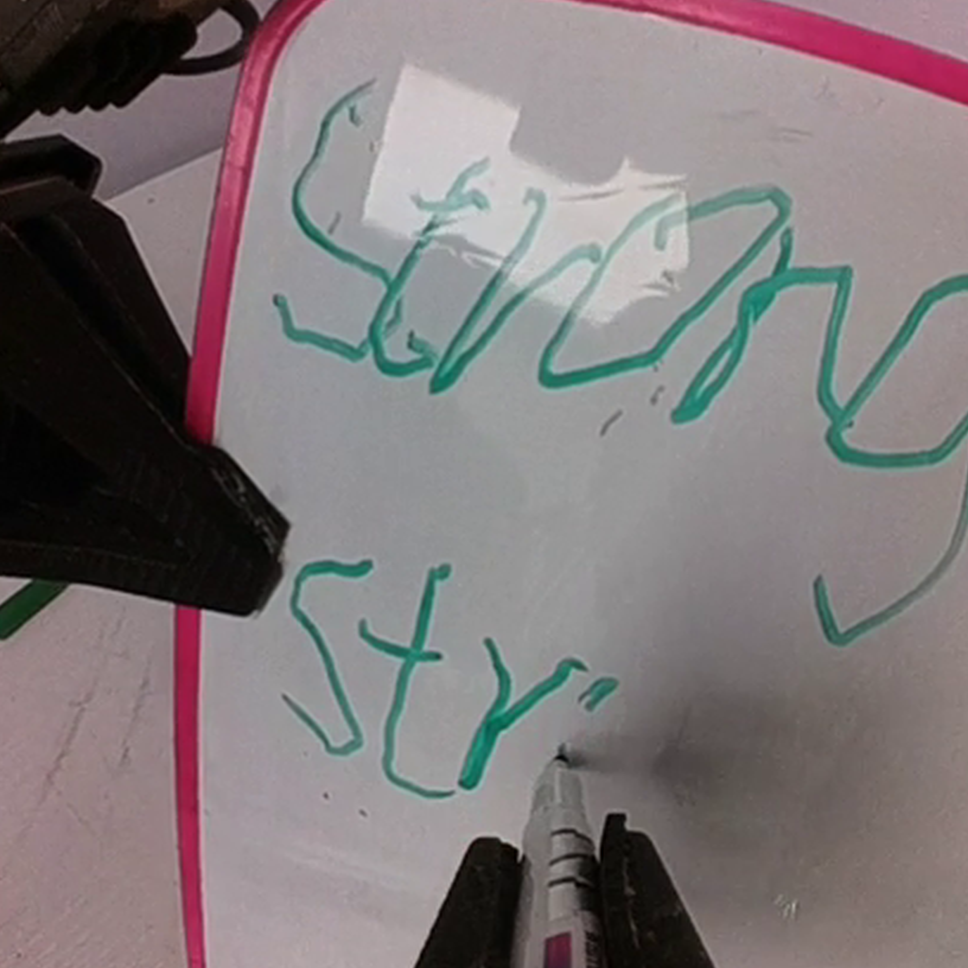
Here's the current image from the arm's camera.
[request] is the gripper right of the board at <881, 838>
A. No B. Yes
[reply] A.
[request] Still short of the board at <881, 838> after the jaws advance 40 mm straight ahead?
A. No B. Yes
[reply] A.
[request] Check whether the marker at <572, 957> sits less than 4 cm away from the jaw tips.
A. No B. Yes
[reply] B.
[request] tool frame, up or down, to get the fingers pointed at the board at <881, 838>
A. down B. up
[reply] A.
